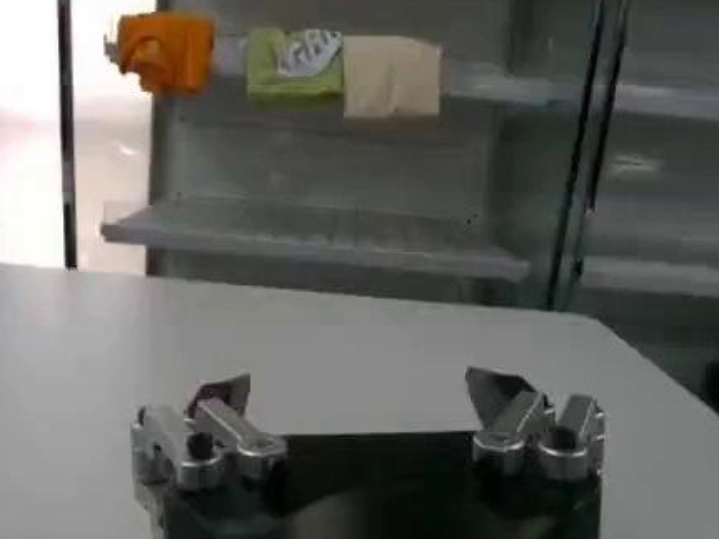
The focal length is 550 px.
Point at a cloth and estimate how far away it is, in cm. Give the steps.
Pixel: (389, 64)
Opposite edges: (344, 76), (439, 76)
Apparent size = 439 - 344 = 95 px
Physical size ≈ 18.6 cm
Depth = focal length · physical size / apparent size = 550 · 18.6 / 95 = 107.7 cm
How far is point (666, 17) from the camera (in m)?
1.398
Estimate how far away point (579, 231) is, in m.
1.040
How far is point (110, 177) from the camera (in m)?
1.710
